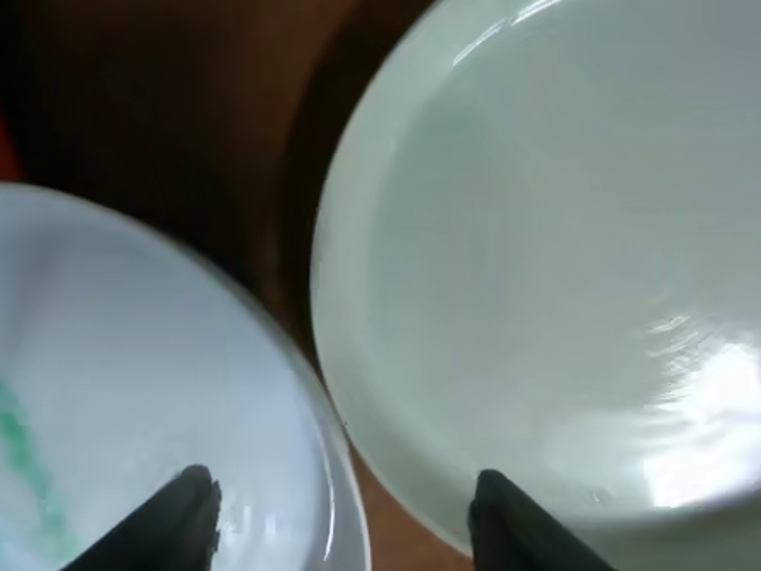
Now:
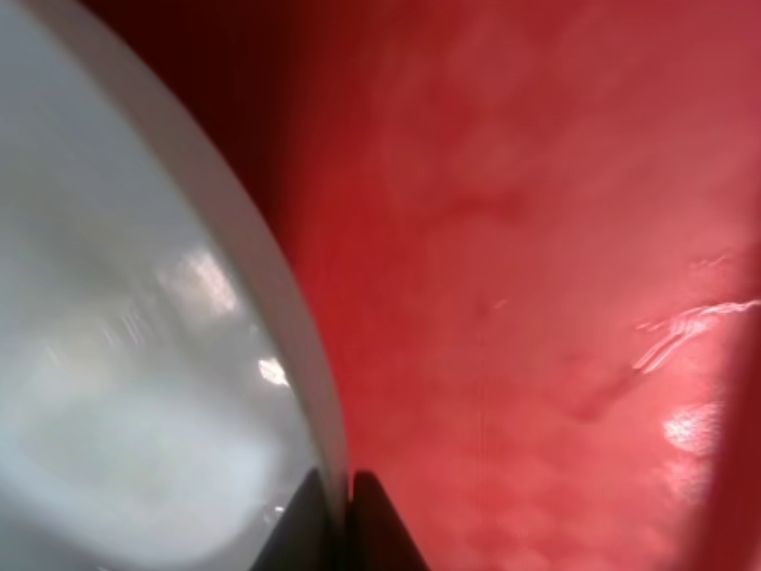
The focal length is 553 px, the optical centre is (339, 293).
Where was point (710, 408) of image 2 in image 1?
out of view
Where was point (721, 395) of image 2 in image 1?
out of view
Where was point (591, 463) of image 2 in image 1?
out of view
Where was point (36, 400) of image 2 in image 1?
out of view
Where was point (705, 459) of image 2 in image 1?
out of view
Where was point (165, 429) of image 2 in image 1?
out of view
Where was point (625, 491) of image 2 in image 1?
out of view
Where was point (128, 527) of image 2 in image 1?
out of view
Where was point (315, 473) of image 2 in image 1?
on the gripper
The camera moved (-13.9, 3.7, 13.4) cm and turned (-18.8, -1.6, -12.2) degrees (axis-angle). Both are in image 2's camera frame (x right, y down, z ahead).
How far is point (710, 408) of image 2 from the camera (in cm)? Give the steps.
Same point in image 1: out of view, so can't triangulate
Depth ~ 11.8 cm
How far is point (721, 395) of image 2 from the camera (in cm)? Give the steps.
Same point in image 1: out of view, so can't triangulate
Depth ~ 11.5 cm
